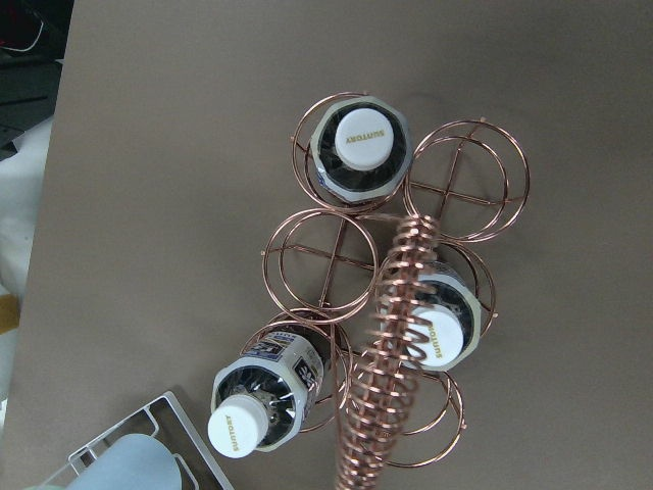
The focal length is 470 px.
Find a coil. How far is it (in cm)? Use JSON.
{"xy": [382, 390], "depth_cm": 28.9}
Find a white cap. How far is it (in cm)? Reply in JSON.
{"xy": [239, 423], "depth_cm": 29.7}
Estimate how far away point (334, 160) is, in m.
0.306
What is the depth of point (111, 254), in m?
0.499
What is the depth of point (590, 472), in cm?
44.3
